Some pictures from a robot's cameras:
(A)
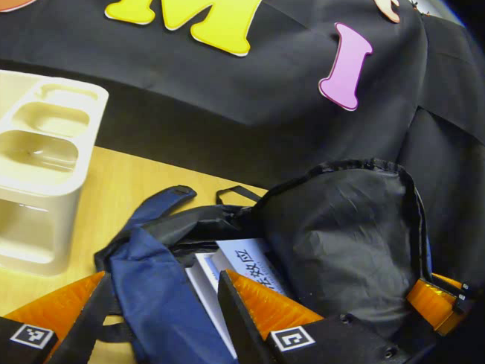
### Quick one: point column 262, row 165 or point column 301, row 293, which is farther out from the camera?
point column 262, row 165

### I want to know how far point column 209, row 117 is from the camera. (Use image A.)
53.2 centimetres

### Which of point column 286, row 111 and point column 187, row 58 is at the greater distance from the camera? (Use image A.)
point column 286, row 111

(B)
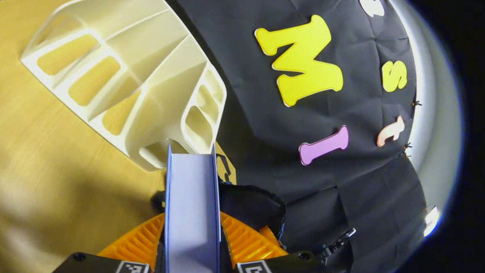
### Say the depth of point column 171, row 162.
12.4 centimetres

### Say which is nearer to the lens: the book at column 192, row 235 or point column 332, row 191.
the book at column 192, row 235

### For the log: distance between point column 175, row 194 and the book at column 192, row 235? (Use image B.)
3.4 centimetres

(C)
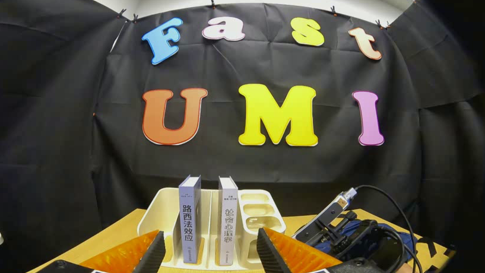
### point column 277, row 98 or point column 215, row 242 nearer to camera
point column 215, row 242

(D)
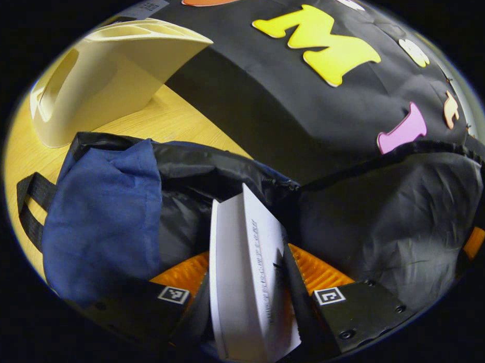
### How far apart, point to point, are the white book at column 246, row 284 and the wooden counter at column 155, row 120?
30.8 centimetres

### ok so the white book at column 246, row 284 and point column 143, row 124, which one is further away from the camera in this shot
point column 143, row 124

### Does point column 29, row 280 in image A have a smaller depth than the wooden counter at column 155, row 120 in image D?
yes

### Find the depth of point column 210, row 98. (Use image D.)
37.1 centimetres

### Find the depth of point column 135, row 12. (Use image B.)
24.5 centimetres

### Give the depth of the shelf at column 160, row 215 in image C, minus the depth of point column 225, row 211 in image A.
8.0 centimetres

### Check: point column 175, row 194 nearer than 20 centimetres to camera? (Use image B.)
yes

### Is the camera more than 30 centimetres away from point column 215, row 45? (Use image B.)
yes

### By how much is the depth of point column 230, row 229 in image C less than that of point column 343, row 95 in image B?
33.9 centimetres

